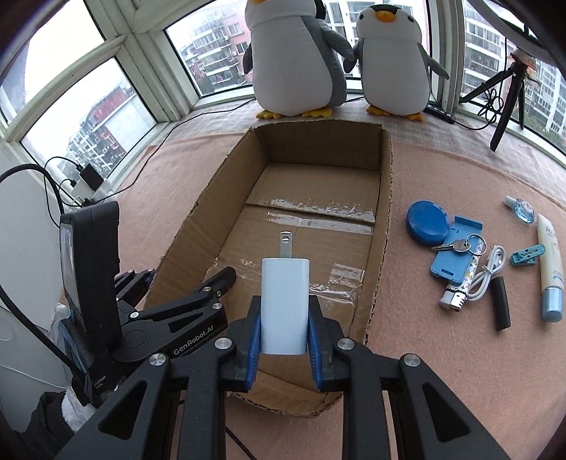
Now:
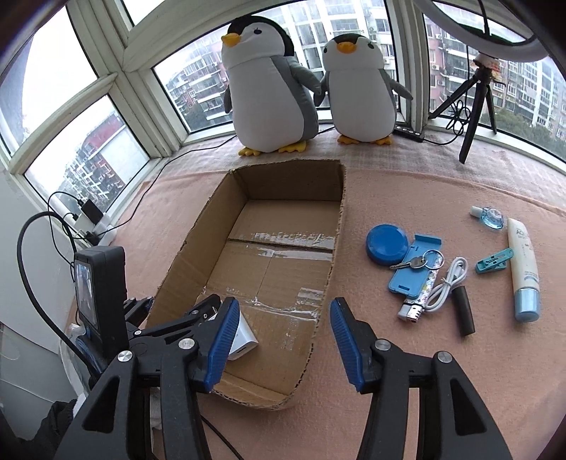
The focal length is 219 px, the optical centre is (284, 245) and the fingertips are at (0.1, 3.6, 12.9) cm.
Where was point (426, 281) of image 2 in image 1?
[469, 267]
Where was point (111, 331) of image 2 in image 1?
[98, 314]
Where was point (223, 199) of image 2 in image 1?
[242, 158]
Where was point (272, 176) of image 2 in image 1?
[301, 136]
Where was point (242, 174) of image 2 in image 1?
[265, 132]
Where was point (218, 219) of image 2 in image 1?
[234, 181]
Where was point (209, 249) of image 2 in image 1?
[224, 215]
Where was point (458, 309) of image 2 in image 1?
[495, 301]
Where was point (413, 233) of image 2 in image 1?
[452, 213]
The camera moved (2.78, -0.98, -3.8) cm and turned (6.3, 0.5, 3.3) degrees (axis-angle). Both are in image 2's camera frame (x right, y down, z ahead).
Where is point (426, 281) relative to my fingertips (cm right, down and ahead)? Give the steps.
Same point in image 1: (469, 267)
Lens distortion: too large to triangulate
Depth by eye ≈ 18.5 cm
Right of the camera ≈ 14.3 cm
Down from the camera ≈ 3.6 cm
From the fingertips = (right, down, depth) − fingertips = (14.3, 3.6, 18.5) − (0.1, 3.6, 12.9) = (14.2, 0.0, 5.6) cm
Between the fingers? no
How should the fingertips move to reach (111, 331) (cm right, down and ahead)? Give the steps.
Same point in image 1: (98, 314)
Lens distortion: too large to triangulate
Depth by eye ≈ 11.0 cm
Right of the camera ≈ -12.2 cm
Down from the camera ≈ 6.1 cm
From the fingertips = (right, down, depth) − fingertips = (-12.2, 6.1, 11.0) − (0.1, 3.6, 12.9) = (-12.3, 2.5, -1.9) cm
Between the fingers? no
